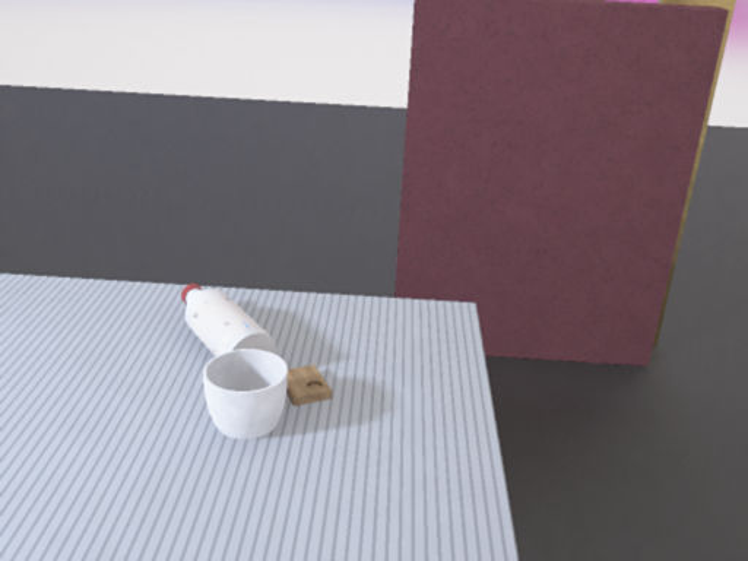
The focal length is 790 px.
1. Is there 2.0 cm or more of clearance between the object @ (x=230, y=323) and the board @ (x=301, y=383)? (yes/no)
No.
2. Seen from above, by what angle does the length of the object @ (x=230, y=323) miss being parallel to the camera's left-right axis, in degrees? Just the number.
56
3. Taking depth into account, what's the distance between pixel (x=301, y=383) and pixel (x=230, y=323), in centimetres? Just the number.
11.4
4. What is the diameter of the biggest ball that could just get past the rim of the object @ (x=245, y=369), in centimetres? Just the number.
8.4
